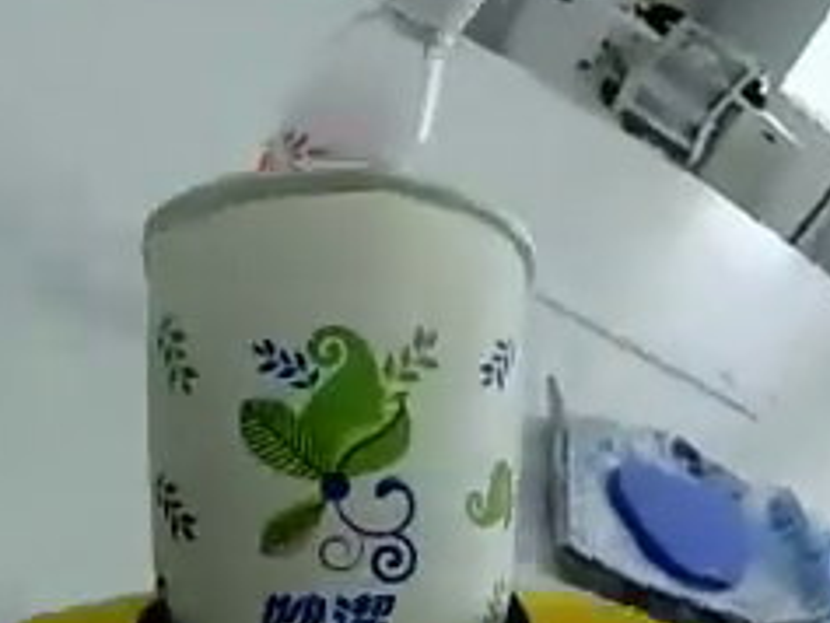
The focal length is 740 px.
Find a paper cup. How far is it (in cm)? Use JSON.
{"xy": [337, 453], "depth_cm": 9.3}
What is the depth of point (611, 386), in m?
0.443
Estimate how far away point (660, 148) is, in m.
3.181
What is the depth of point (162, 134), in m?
0.427
